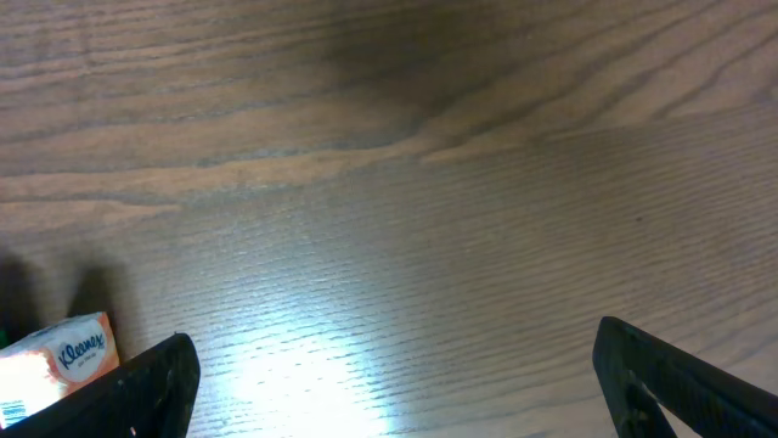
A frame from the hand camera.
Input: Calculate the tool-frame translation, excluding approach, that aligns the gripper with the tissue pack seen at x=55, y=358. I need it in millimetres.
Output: 149 mm to the left, 60 mm down.
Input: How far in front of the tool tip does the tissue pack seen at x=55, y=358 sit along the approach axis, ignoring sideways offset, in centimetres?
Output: Roughly 6.1 cm.
